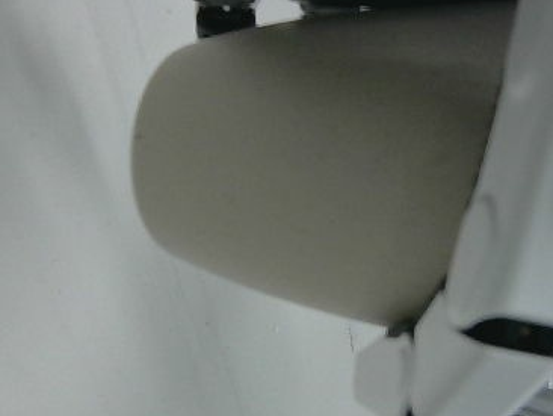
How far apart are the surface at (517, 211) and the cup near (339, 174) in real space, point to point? 3.9 centimeters.
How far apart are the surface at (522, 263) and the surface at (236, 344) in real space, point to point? 51.0 centimeters.
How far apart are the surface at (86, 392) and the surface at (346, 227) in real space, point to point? 33.1 centimeters.
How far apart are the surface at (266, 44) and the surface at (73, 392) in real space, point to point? 31.7 centimeters.
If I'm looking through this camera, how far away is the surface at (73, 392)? 39.6 centimeters.
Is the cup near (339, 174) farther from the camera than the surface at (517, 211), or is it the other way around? The cup near (339, 174).
